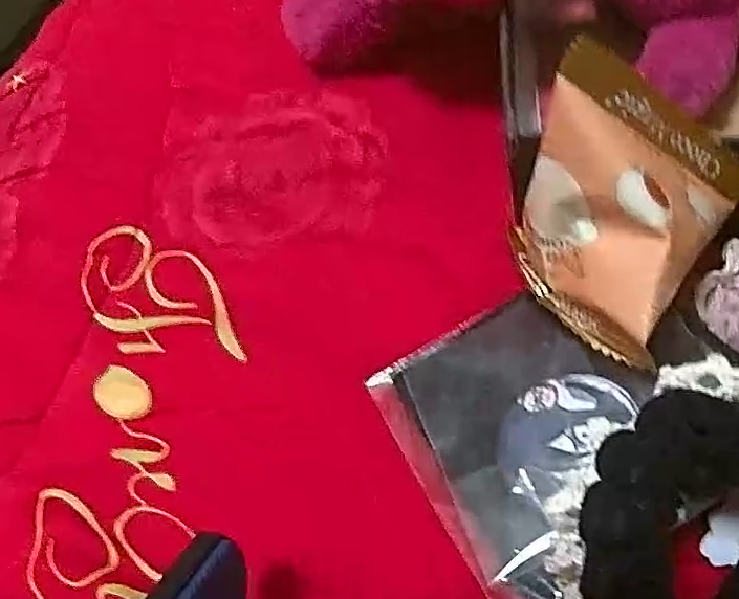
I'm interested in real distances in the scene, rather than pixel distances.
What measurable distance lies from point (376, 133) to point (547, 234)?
0.088 m

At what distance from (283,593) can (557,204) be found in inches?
4.06

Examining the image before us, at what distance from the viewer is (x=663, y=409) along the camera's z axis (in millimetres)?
93

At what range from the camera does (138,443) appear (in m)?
0.161

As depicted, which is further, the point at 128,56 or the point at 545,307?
the point at 128,56

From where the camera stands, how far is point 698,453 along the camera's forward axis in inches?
3.61

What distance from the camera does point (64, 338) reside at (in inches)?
7.54

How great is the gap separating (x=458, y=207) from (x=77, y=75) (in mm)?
223

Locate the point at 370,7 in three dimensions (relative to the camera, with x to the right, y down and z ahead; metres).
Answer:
(-0.003, -0.091, 0.186)

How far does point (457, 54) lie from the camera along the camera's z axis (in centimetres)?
21.7

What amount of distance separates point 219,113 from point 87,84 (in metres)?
0.098

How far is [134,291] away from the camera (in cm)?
19.4

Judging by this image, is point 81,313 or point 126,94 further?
point 126,94

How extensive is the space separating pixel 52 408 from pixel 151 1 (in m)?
0.232

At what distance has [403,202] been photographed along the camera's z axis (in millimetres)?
184

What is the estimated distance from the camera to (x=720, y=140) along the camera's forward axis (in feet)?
0.425

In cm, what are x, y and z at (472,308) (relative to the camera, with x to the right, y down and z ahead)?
(2.6, 0.2, 15.9)

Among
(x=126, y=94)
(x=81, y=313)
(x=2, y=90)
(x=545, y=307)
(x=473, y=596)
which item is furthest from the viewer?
(x=2, y=90)

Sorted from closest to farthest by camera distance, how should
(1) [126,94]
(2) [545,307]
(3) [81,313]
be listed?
1. (2) [545,307]
2. (3) [81,313]
3. (1) [126,94]

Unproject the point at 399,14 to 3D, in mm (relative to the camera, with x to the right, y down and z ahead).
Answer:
(6, -89, 187)

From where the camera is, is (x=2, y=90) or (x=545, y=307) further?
(x=2, y=90)

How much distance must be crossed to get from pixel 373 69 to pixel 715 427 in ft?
0.581

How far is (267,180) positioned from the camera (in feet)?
0.671
